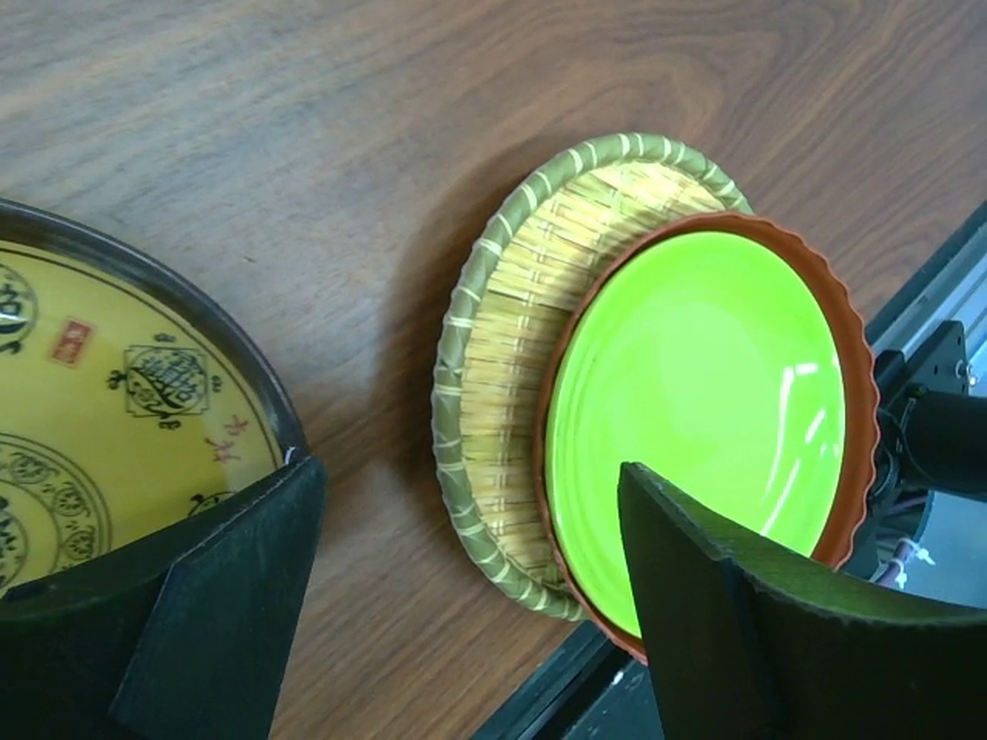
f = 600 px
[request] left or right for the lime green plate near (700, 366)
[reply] Right.
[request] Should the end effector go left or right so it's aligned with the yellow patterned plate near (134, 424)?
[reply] Left.
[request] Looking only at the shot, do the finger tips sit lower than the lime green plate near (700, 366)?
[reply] Yes.
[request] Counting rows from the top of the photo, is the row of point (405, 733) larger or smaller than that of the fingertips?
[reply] Larger.
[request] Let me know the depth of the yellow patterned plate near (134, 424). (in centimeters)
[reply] 14.4 centimeters.
